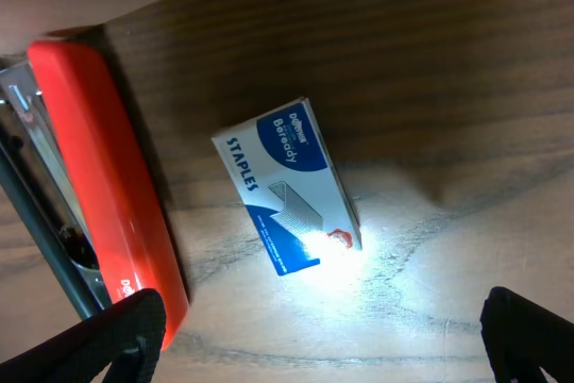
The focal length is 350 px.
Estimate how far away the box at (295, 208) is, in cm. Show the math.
Actual span: about 4.9 cm
Endpoints: (259, 117), (318, 263)
Span in pixels = sqrt((318 - 259)^2 + (263 - 117)^2) = 157 px
Distance from the camera = focal length * actual span / span in pixels = 350 * 4.9 / 157 = 10.9 cm
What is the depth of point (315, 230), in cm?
10.9
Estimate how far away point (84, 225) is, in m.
0.109
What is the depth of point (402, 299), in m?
0.134
